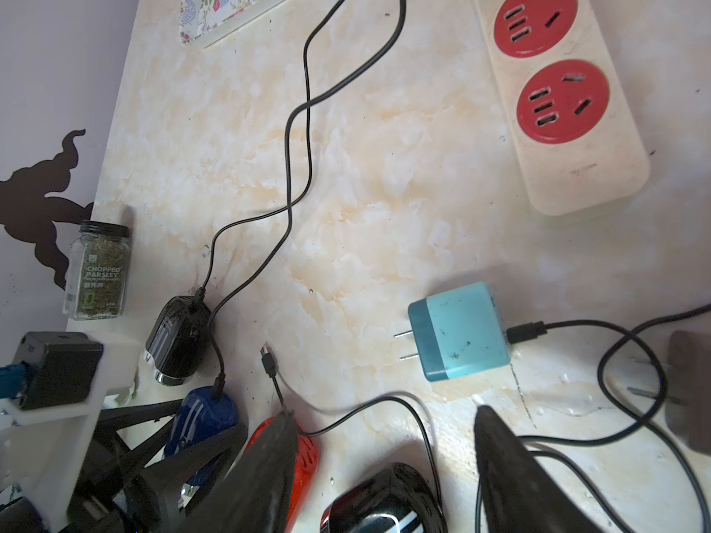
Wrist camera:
| camera depth of the jar | 34.7cm. |
| side shift to align with the teal charger | Right: 3.7cm. |
| the teal charger distance along gripper axis | 6.3cm. |
| left or right the jar | Left. |
